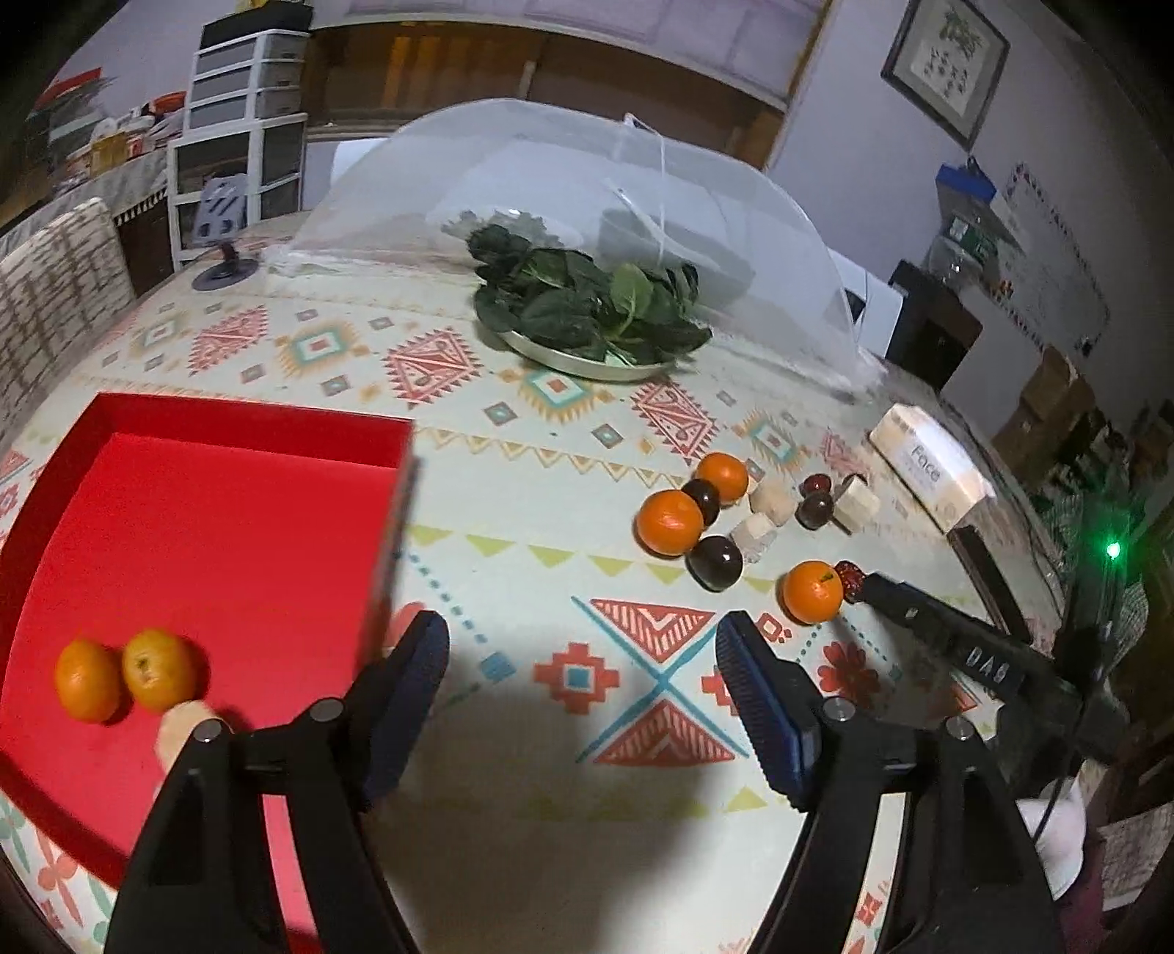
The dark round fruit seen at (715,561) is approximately 2.7cm in width.
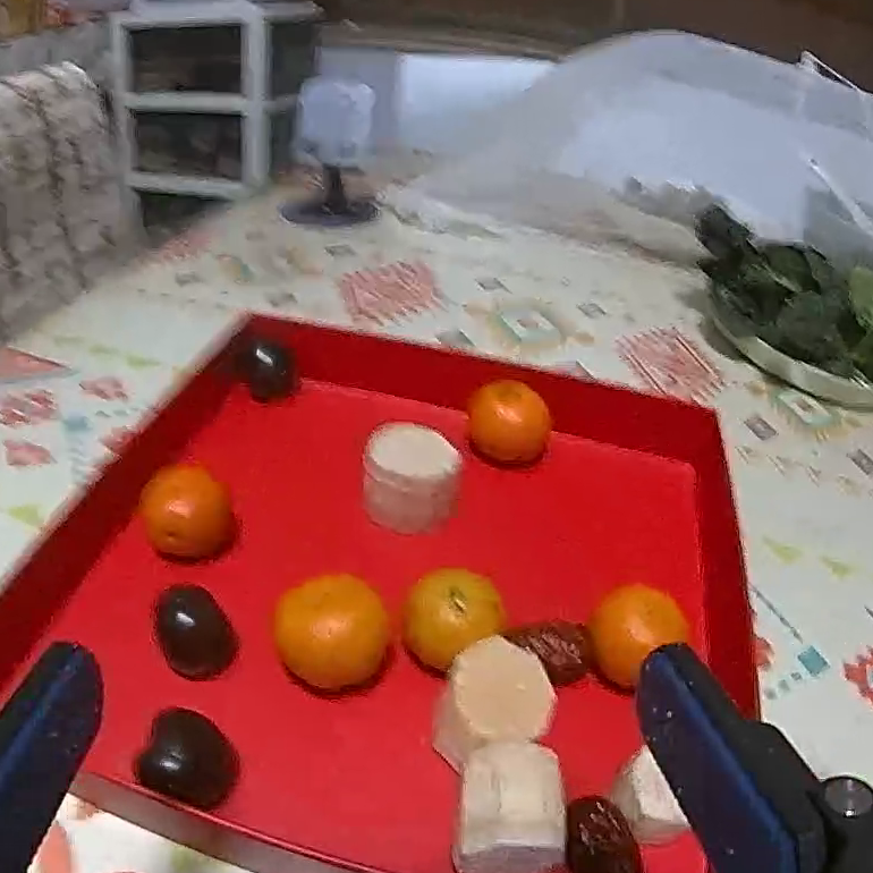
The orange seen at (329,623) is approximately 3.4cm in width.
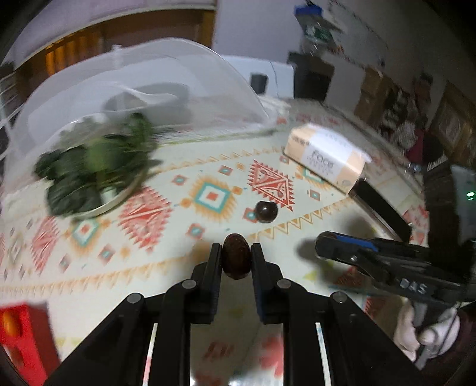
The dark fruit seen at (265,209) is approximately 2.8cm in width.
